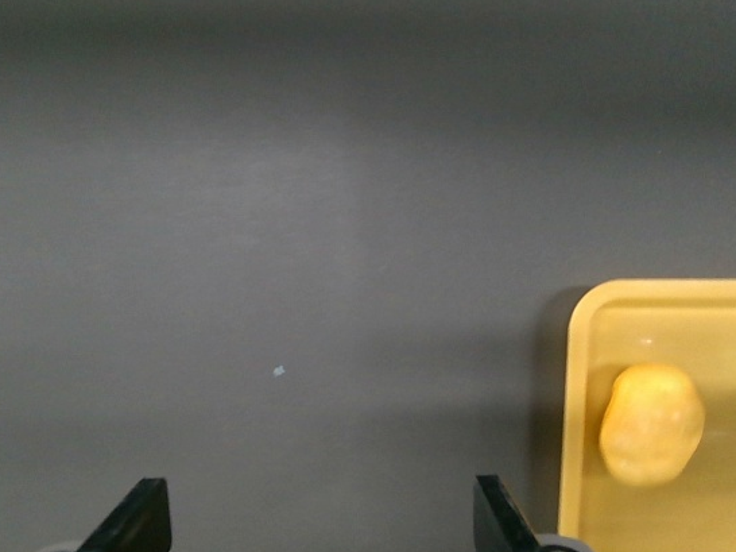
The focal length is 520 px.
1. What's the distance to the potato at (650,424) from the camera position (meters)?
0.369 meters
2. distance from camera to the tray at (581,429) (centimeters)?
39.5 centimeters
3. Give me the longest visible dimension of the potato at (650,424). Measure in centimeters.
9.4 centimeters
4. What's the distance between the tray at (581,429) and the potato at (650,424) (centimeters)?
4.7 centimeters
